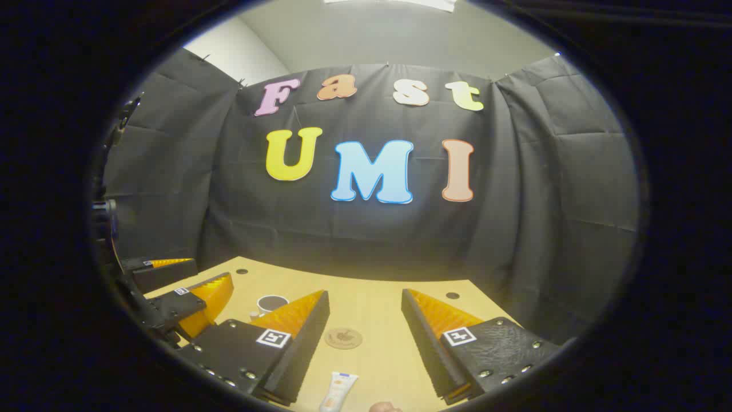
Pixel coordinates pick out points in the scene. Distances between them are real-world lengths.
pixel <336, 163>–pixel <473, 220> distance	71.0 centimetres
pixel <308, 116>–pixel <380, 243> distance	85.8 centimetres
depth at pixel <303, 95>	87.5 centimetres
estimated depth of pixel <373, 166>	81.5 centimetres
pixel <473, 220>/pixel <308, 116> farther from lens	Pixel <308, 116>
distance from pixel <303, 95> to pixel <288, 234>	94.5 centimetres
